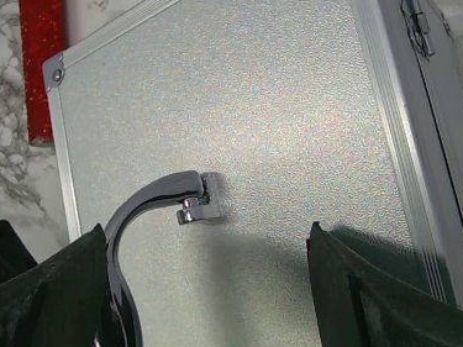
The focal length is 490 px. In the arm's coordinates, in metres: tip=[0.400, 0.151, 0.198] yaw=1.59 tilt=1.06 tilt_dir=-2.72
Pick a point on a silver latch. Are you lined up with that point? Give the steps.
Silver latch: pixel (416, 21)
Going straight down, the gripper lands at: (247, 237)
Gap right in the picture ≈ 0.049 m
Gap up in the picture ≈ 0.077 m
Picture right, in the arm's axes = (cos(yaw), sin(yaw)) = (cos(1.59), sin(1.59)) = (-0.019, 1.000)
Picture up, in the arm's axes = (-sin(yaw), cos(yaw)) = (-1.000, -0.019)
Move = gap right * picture right + gap up * picture up = 0.049 * (-0.019, 1.000) + 0.077 * (-1.000, -0.019) = (-0.078, 0.048) m
Target = tip + move = (0.400, 0.151) + (-0.078, 0.048) = (0.322, 0.199) m
Distance to move = sqrt((-0.078)^2 + 0.048^2) = 0.092 m
Lined up (within 0.02 m)? 0.092 >= 0.02, so no
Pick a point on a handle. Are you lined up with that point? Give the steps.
Handle: pixel (117, 342)
Going straight down, the gripper lands at: (247, 237)
Gap right in the picture ≈ -0.026 m
Gap up in the picture ≈ -0.032 m
Picture right, in the arm's axes = (cos(yaw), sin(yaw)) = (cos(1.59), sin(1.59)) = (-0.019, 1.000)
Picture up, in the arm's axes = (-sin(yaw), cos(yaw)) = (-1.000, -0.019)
Move = gap right * picture right + gap up * picture up = -0.026 * (-0.019, 1.000) + (-0.032) * (-1.000, -0.019) = (0.032, -0.025) m
Target = tip + move = (0.400, 0.151) + (0.032, -0.025) = (0.432, 0.126) m
Distance to move = sqrt(0.032^2 + (-0.025)^2) = 0.041 m
Lined up (within 0.02 m)? 0.041 >= 0.02, so no
